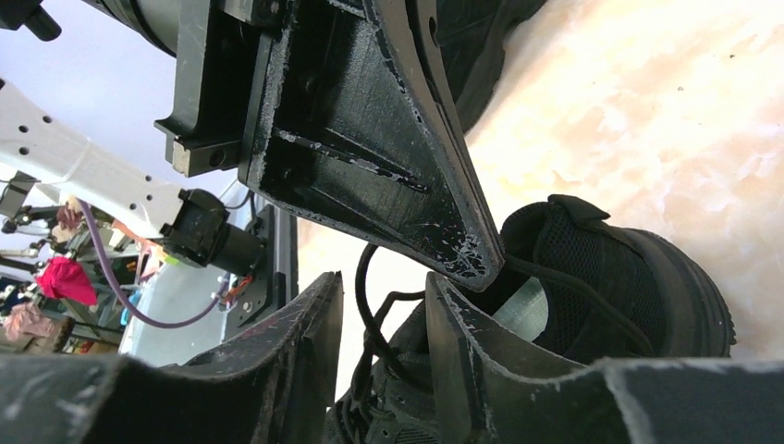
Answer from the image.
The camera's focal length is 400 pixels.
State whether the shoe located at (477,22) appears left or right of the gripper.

Pretty sure it's right.

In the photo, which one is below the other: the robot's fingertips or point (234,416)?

Point (234,416) appears below the robot's fingertips in the photo.

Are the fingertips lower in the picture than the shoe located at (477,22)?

Yes.

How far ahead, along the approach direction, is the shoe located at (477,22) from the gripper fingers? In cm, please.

30.0 cm or so.

